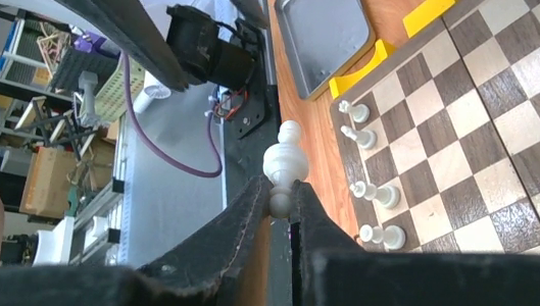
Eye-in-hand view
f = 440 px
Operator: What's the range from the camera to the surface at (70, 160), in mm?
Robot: 3660 millimetres
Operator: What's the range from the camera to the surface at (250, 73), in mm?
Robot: 622 millimetres
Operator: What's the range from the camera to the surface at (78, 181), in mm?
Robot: 3347 millimetres
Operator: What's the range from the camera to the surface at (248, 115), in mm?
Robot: 613 millimetres
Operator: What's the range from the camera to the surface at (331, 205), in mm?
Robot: 454 millimetres
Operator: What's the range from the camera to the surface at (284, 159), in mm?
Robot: 148 millimetres
